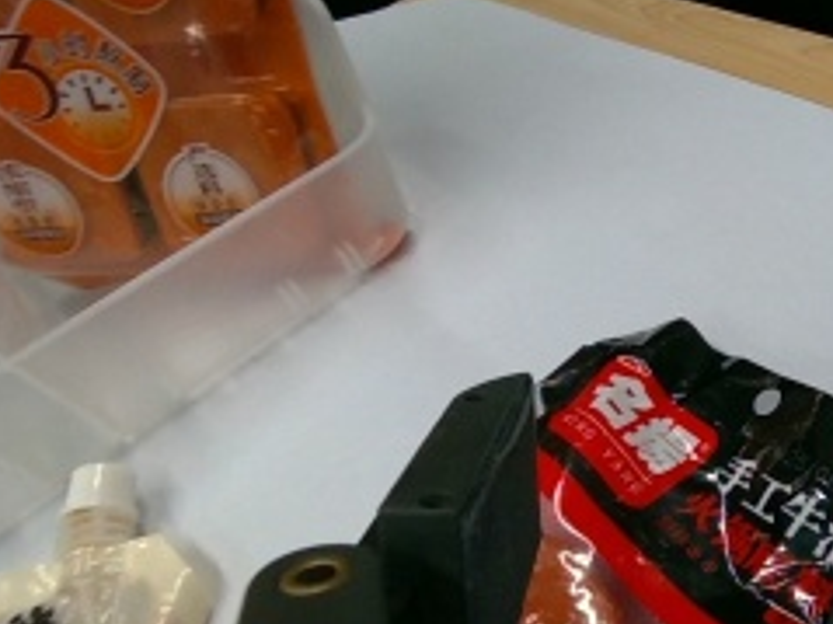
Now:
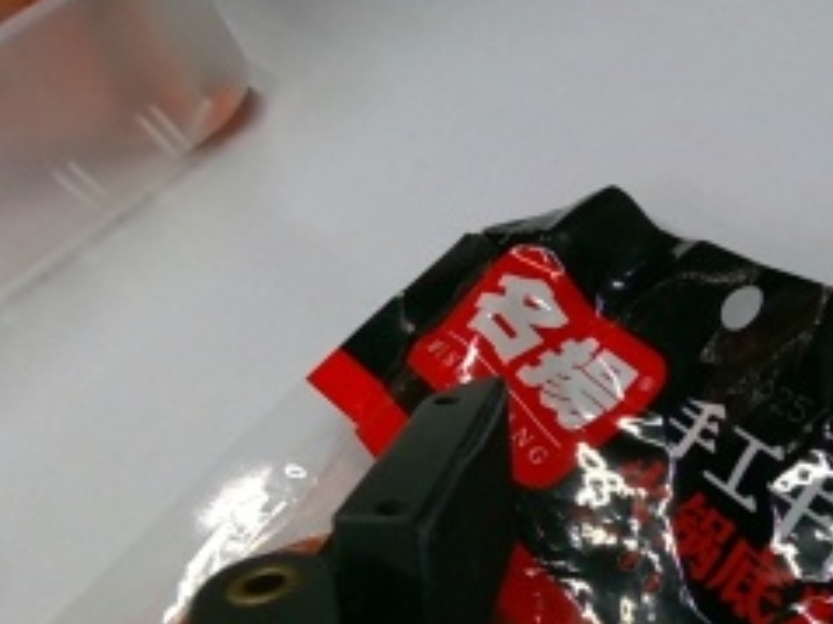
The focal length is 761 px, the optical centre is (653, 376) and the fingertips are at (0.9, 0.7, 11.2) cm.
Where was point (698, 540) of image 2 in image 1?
[737, 541]
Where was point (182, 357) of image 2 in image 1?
[366, 419]
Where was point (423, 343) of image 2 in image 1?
[559, 415]
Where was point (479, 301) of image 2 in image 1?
[596, 390]
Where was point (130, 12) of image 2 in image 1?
[343, 186]
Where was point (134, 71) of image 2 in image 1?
[338, 220]
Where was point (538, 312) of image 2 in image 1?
[634, 399]
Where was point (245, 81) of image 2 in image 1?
[405, 226]
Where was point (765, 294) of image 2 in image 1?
[782, 394]
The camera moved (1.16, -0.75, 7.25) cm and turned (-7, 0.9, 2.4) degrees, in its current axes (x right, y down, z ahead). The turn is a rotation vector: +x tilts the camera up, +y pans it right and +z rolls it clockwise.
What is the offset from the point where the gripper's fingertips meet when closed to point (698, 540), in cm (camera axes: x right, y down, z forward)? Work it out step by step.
In image 1: (737, 541)
Lens distortion: small
With the camera's turn undone = (737, 541) rotated by (7, -0.9, -2.4) degrees = (728, 442)
Disparity in y = 442 - 540 = -98 px
Pixels from centre = 442 - 376 = 66 px
Depth = (focal length * move down - pixels from centre * move ahead) / disparity = (761 * (-0.75) - 66 * 7.25) / (-98) = (-570.75 - 478.5) / (-98) = -1049.25 / (-98) = 10.7 cm
Right of the camera = (x - centre x) * depth / focal length = (698 - 653) * 10.7 / 761 = 0.6 cm
Down from the camera = (y - centre y) * depth / focal length = (540 - 376) * 10.7 / 761 = 2.3 cm
Offset = (right, down, depth) - fingertips = (0.6, 2.3, 10.7) - (0.9, 0.7, 11.2) = (-0.3, 1.6, -0.5) cm
Would the fingertips close on that exact spot? maybe
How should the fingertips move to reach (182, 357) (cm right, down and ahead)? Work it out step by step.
In image 1: (366, 419)
Lens distortion: small
With the camera's turn undone = (366, 419) rotated by (7, -0.9, -2.4) degrees = (352, 338)
Disparity in x = 352 - 182 = 170 px
Pixels from centre = 352 - 653 = -301 px
Depth = (focal length * move right - pixels from centre * move ahead) / disparity = (761 * 1.16 - (-301) * 7.25) / 170 = (882.76 - (-2182.25)) / 170 = 3065.01 / 170 = 18.0 cm
Right of the camera ~ -11.3 cm
Down from the camera ~ -0.5 cm
Offset = (right, down, depth) - fingertips = (-11.3, -0.5, 18.0) - (0.9, 0.7, 11.2) = (-12.2, -1.2, 6.8) cm
Would the fingertips close on that exact spot? no
